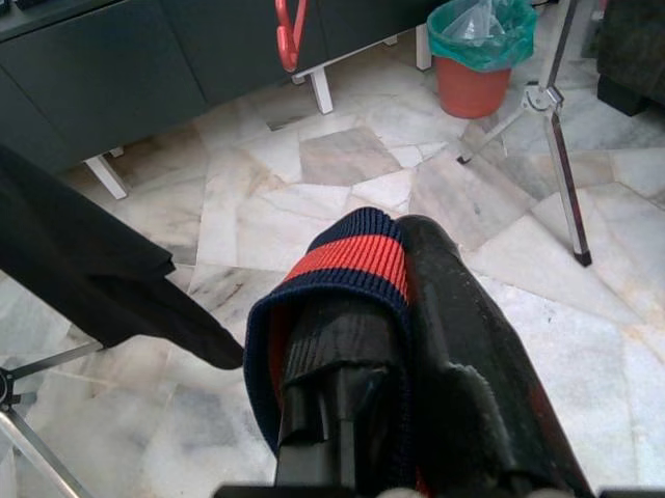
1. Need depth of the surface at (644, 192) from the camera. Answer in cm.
Somewhere near 100.2 cm.
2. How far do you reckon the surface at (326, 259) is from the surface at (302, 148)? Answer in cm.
Straight line: 130.2 cm.
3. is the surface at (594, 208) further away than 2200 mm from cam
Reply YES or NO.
NO
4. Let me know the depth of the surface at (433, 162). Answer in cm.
Depth: 119.1 cm.
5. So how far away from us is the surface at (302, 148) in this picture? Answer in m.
Somewhere near 1.331 m.
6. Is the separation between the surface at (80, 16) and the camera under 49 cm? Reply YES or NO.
NO
